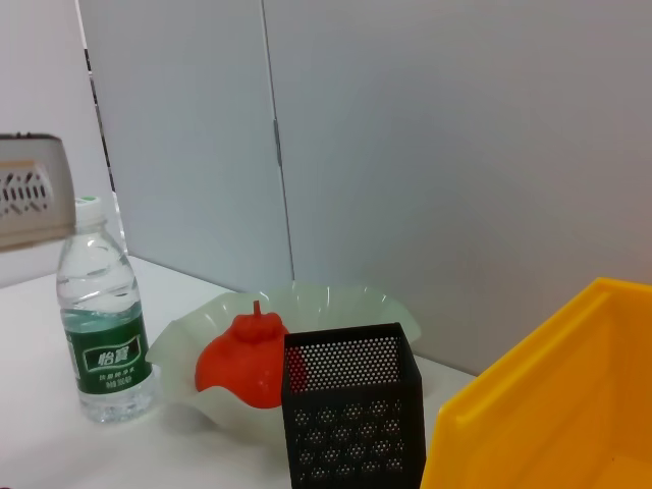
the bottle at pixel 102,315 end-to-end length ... 17.7 cm.
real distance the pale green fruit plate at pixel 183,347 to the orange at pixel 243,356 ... 7.1 cm.
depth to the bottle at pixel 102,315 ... 46.9 cm.
